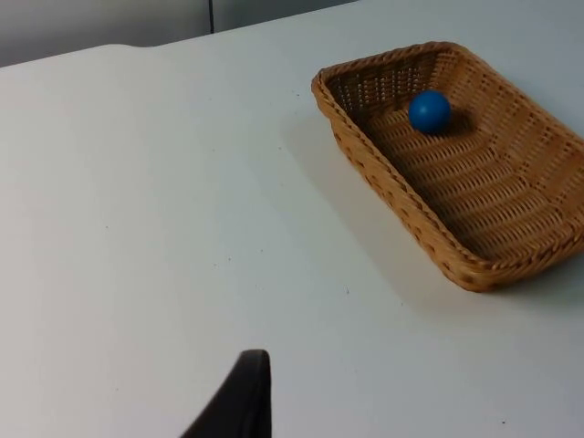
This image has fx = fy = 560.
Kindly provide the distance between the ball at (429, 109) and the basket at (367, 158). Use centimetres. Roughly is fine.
13 cm.
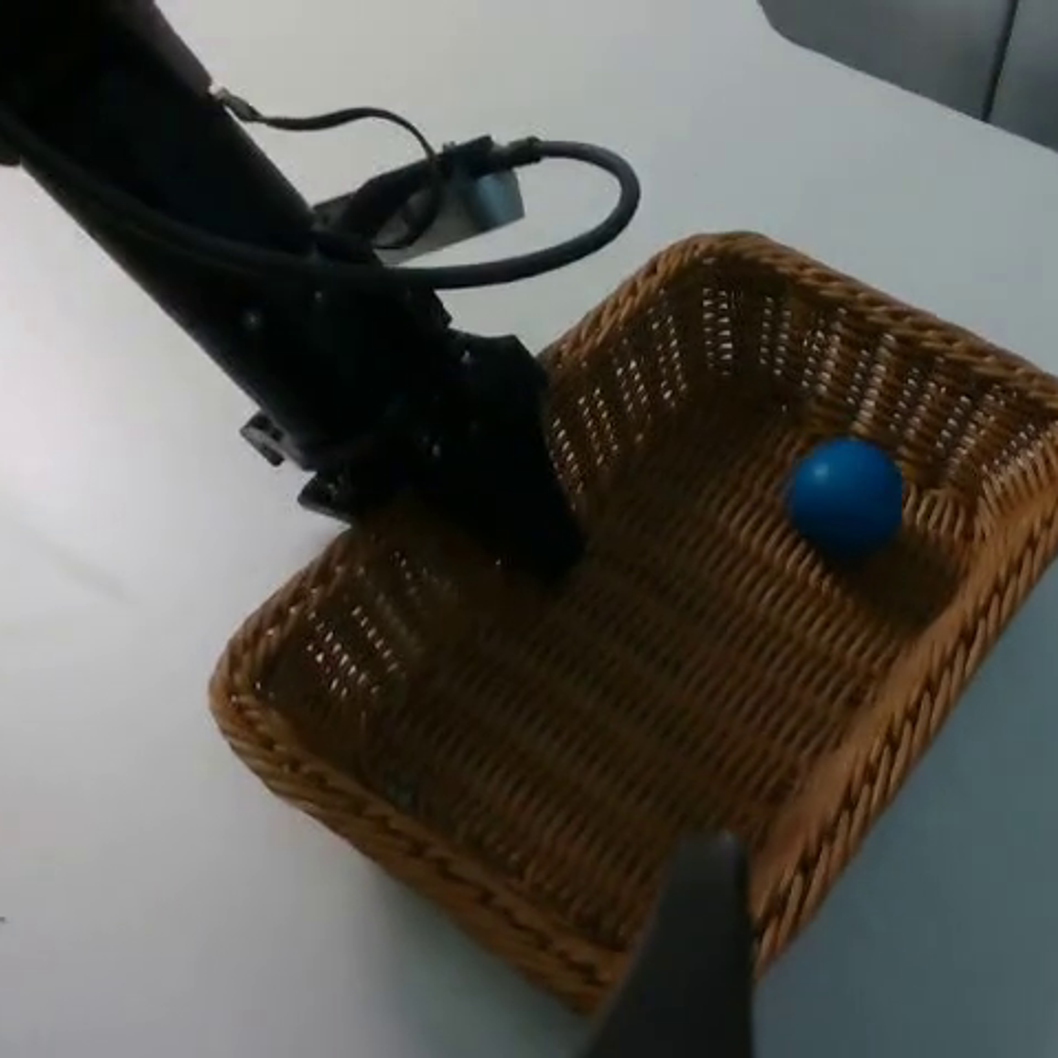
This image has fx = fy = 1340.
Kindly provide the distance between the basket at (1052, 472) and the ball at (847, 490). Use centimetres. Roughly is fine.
8 cm.
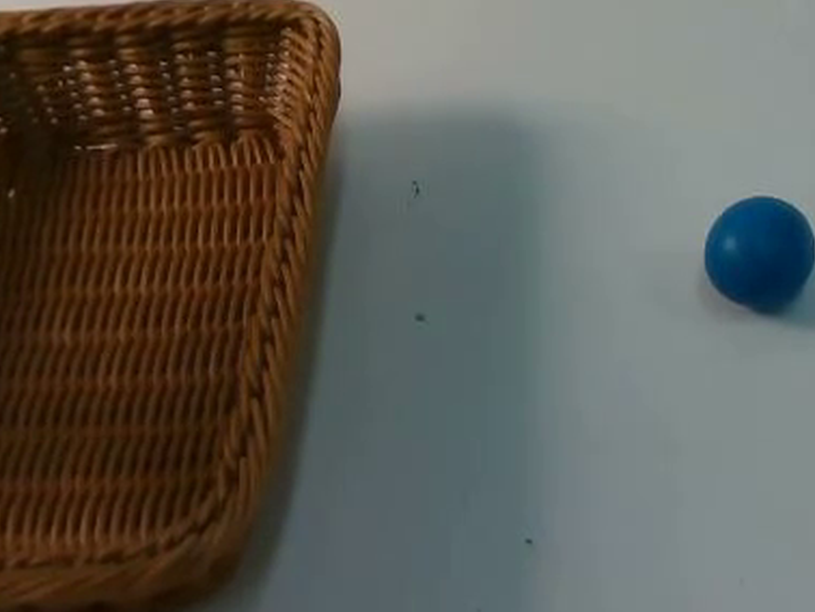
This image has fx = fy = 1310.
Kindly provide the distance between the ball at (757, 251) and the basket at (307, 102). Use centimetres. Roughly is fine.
18 cm.
